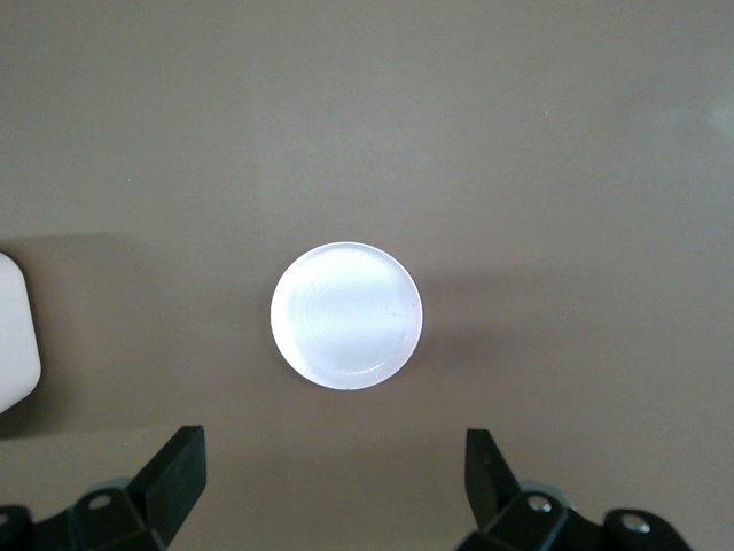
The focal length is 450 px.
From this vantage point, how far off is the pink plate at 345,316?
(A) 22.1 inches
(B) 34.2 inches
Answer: A
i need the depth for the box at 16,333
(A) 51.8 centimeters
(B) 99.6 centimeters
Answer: A
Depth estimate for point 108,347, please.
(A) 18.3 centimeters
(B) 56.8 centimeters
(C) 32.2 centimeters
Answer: B
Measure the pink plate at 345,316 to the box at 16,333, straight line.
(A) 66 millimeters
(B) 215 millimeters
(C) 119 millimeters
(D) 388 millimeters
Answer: D
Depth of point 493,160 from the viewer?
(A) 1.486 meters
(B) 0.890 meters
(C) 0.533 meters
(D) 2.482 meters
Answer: C
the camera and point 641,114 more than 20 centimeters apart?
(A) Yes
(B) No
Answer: A
